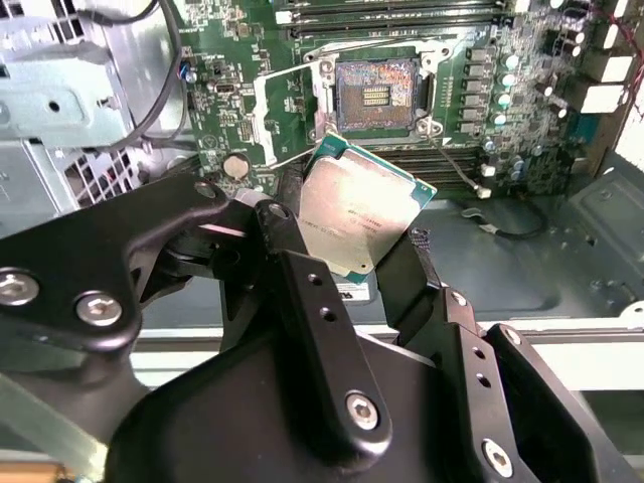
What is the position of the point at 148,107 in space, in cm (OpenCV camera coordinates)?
(-13.8, -10.6, 31.6)

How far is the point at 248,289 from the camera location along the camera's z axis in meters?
0.109

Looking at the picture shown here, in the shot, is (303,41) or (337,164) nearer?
(337,164)

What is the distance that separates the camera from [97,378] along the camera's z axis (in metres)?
0.061

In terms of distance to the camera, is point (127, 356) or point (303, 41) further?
point (303, 41)

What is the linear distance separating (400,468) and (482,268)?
0.235 meters

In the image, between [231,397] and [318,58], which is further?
[318,58]

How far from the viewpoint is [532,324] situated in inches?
8.64

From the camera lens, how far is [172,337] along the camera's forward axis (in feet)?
0.763

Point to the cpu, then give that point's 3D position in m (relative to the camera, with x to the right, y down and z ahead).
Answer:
[361, 215], at (0.015, -0.009, 0.145)

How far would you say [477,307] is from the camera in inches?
9.65

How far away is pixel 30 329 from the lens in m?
0.055

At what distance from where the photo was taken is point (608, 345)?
0.736 feet

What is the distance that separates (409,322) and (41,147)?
24.1 centimetres

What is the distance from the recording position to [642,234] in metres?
0.230

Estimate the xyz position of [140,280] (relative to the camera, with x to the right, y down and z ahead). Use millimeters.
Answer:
(-40, 9, 87)

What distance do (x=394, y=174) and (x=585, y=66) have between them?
226 millimetres

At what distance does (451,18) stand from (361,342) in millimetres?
255
